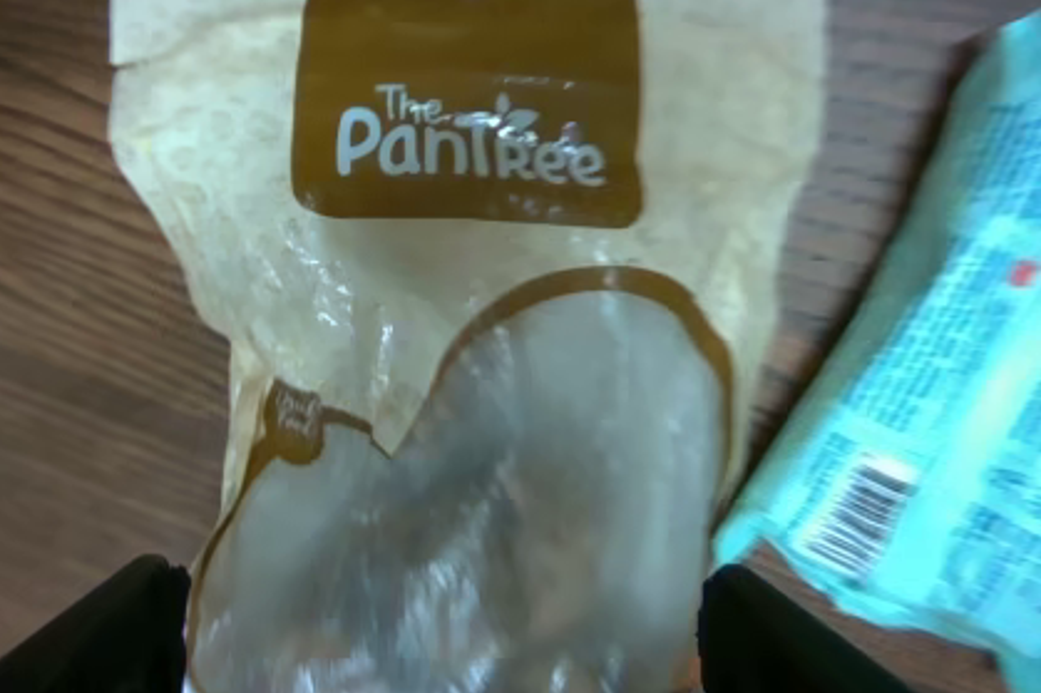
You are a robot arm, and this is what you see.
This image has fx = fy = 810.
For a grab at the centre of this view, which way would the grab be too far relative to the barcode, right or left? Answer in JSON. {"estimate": "left"}
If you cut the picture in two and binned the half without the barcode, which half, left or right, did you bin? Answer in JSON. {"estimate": "left"}
